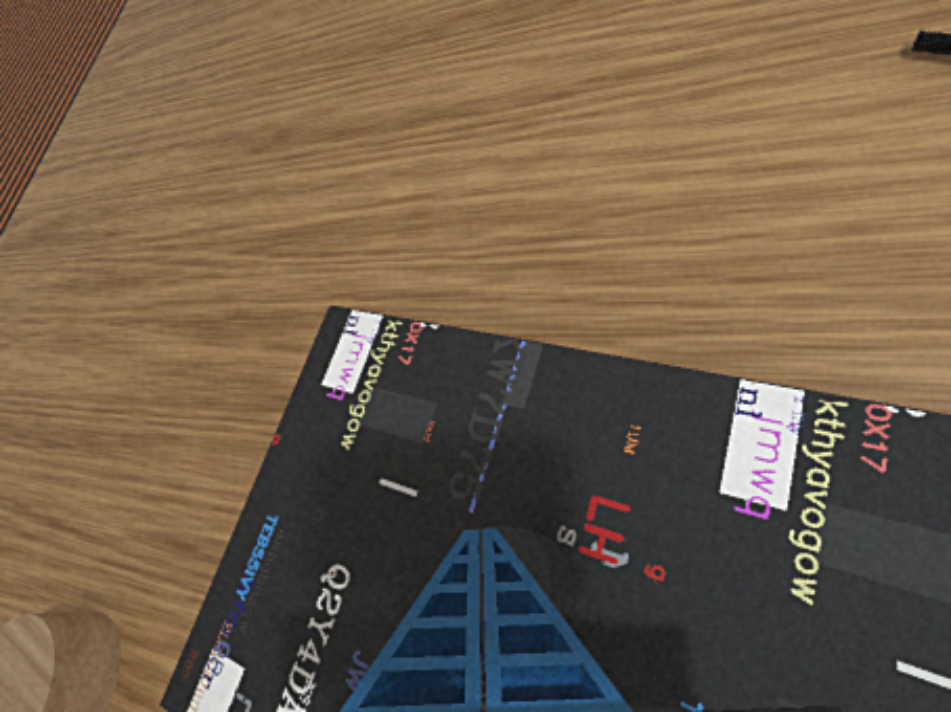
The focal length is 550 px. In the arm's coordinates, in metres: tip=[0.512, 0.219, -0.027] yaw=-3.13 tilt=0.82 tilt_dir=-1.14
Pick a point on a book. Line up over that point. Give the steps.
Book: pixel (669, 568)
Going straight down, the gripper lands at: (514, 550)
Offset right in the picture: about 0.039 m
Offset up in the picture: about -0.005 m
Picture right, in the arm's axes = (cos(yaw), sin(yaw)) = (cos(-3.13), sin(-3.13)) = (-1.000, -0.012)
Picture up, in the arm's axes = (-sin(yaw), cos(yaw)) = (0.012, -1.000)
Move = offset right * picture right + offset up * picture up = 0.039 * (-1.000, -0.012) + (-0.005) * (0.012, -1.000) = (-0.039, 0.005) m
New position = tip + move = (0.512, 0.219) + (-0.039, 0.005) = (0.473, 0.224) m
Distance to move = sqrt((-0.039)^2 + 0.005^2) = 0.039 m
Lined up already (within 0.02 m)? 0.039 >= 0.02, so no
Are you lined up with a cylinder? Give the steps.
Cylinder: pixel (38, 687)
Going straight down, the gripper lands at: (514, 550)
Offset right in the picture: about -0.218 m
Offset up in the picture: about -0.041 m
Picture right, in the arm's axes = (cos(yaw), sin(yaw)) = (cos(-3.13), sin(-3.13)) = (-1.000, -0.012)
Picture up, in the arm's axes = (-sin(yaw), cos(yaw)) = (0.012, -1.000)
Move = offset right * picture right + offset up * picture up = -0.218 * (-1.000, -0.012) + (-0.041) * (0.012, -1.000) = (0.218, 0.044) m
New position = tip + move = (0.512, 0.219) + (0.218, 0.044) = (0.730, 0.263) m
Distance to move = sqrt(0.218^2 + 0.044^2) = 0.222 m
Lined up (within 0.02 m)? 0.222 >= 0.02, so no
